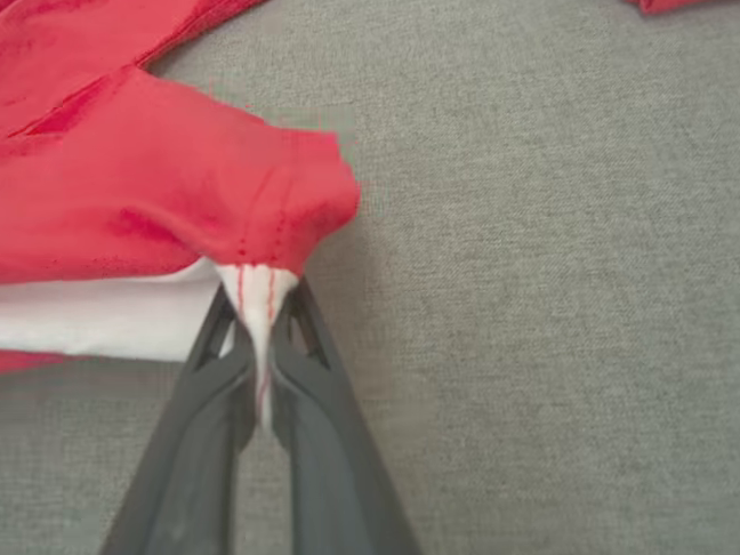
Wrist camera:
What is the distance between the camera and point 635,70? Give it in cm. About 22.2cm
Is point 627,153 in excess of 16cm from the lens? Yes
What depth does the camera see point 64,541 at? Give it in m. About 0.154m
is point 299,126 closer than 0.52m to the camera Yes
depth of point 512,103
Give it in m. About 0.219m
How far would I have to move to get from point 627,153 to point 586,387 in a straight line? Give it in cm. About 8.6cm
